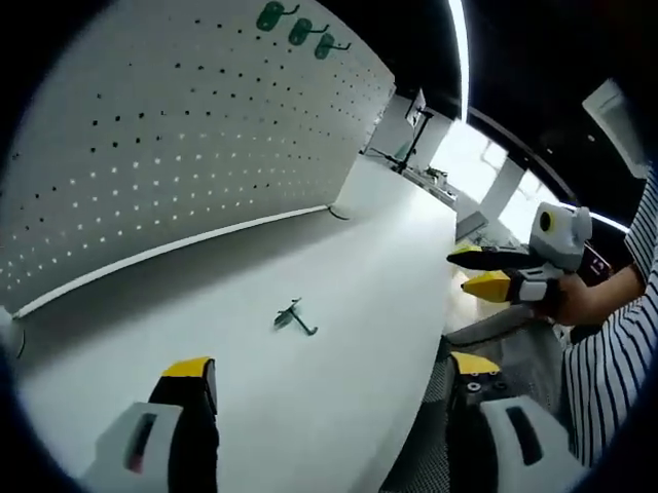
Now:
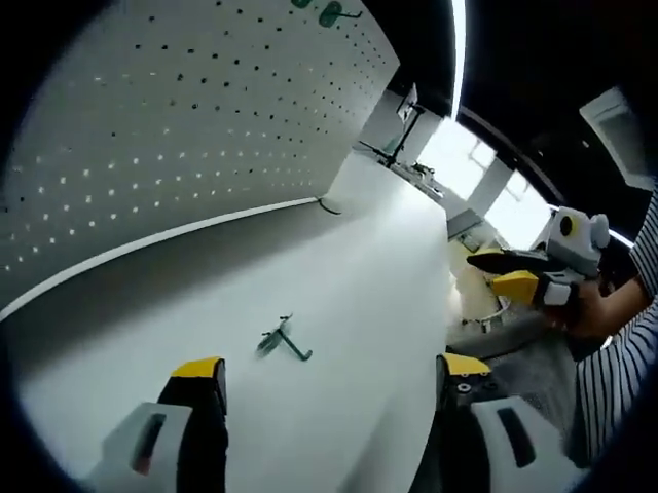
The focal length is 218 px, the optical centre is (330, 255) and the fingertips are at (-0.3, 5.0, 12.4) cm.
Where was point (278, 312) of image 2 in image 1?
[289, 296]
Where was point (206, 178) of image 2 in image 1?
[215, 193]
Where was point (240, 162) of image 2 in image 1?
[246, 178]
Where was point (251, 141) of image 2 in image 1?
[259, 159]
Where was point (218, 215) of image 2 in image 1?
[227, 225]
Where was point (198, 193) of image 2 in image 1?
[209, 207]
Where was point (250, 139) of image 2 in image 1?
[255, 156]
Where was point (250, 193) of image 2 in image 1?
[258, 205]
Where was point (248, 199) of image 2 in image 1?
[256, 210]
